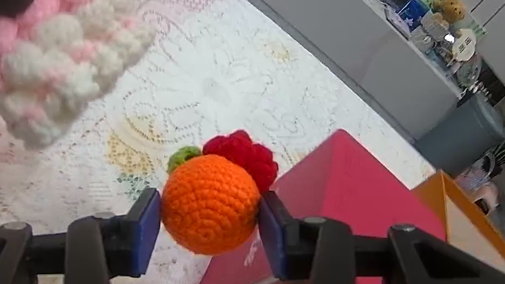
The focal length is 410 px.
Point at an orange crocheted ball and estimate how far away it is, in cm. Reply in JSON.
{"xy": [210, 197], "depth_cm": 12.6}
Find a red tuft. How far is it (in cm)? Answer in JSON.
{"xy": [237, 148], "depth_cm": 14.1}
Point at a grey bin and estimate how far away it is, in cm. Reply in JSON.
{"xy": [470, 130], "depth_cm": 141.4}
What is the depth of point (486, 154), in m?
1.588
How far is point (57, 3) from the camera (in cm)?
14.7
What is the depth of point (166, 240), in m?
0.271
